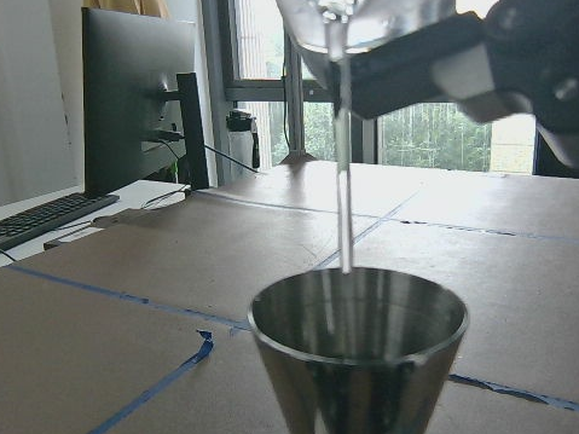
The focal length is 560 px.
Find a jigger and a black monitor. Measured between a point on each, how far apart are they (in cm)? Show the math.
Jigger: pixel (349, 404), depth ≈ 17.4 cm
Black monitor: pixel (137, 57), depth ≈ 105.0 cm
Difference in the image plane ≈ 48.7 cm
Depth difference = 105.0 − 17.4 = 87.6 cm
Total distance = √(difference in the image plane² + depth difference²) = √(48.7² + 87.6²) = 100.2 cm
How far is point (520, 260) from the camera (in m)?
0.734
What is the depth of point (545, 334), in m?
0.549
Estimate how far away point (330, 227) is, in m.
0.888
